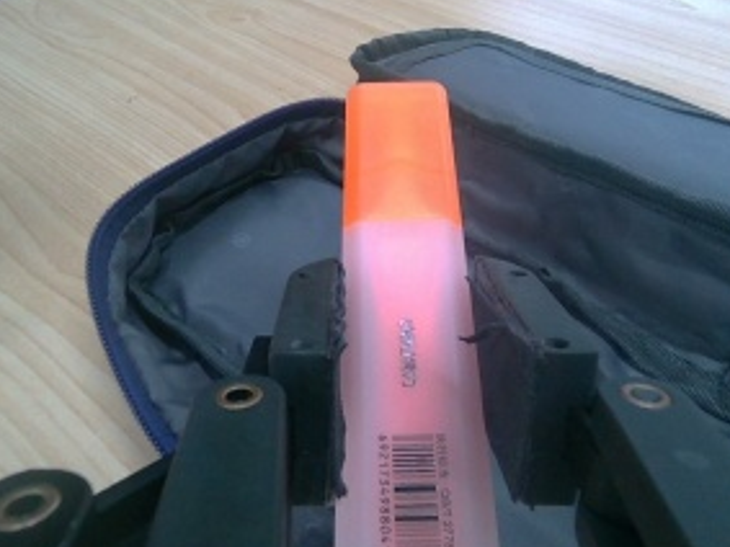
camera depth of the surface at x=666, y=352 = 17.4 centimetres
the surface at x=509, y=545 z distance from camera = 14.2 centimetres
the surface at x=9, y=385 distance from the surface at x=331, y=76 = 20.5 centimetres
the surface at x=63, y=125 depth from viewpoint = 28.2 centimetres
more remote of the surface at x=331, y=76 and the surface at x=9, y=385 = the surface at x=331, y=76
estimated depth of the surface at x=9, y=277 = 22.1 centimetres
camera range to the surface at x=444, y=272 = 9.4 centimetres
